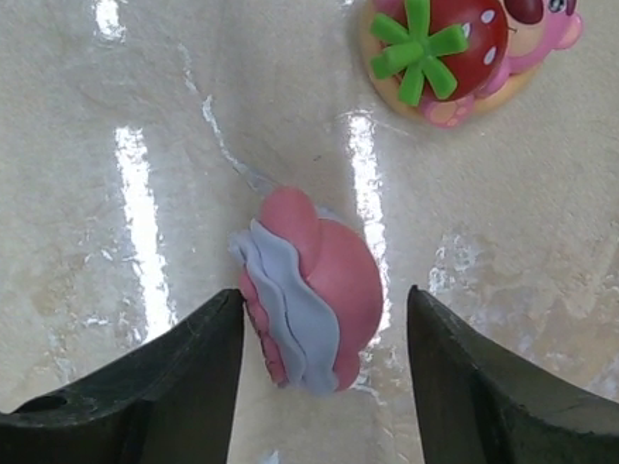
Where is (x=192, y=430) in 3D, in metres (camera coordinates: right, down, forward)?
(-0.020, 0.033, 0.093)

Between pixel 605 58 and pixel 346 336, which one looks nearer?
pixel 346 336

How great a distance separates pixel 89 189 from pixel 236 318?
0.081 m

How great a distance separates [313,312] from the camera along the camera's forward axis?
132mm

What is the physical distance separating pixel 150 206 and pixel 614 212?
16.3cm

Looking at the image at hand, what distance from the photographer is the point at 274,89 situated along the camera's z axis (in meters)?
0.180

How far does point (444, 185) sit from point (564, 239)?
0.049m

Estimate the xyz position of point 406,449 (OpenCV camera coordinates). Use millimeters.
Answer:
(37, 82, 208)

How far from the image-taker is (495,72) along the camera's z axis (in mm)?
139

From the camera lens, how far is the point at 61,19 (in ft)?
0.564

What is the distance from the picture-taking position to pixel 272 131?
18.3 centimetres

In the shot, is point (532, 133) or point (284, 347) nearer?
point (284, 347)

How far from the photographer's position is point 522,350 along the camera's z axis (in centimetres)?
20.4

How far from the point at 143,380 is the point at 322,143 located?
115 millimetres

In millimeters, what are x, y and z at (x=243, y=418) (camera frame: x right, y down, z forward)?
(-24, 67, 201)

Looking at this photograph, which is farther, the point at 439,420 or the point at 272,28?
the point at 272,28

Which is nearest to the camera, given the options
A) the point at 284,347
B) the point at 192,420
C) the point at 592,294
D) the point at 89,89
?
the point at 192,420

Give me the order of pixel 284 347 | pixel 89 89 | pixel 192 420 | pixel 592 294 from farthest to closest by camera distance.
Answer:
pixel 592 294 → pixel 89 89 → pixel 284 347 → pixel 192 420

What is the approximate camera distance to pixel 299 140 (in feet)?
0.602

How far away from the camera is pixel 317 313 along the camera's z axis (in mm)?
133

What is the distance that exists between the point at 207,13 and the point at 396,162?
0.077 metres

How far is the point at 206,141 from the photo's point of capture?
18.2 cm

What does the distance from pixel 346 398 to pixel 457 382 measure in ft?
0.392
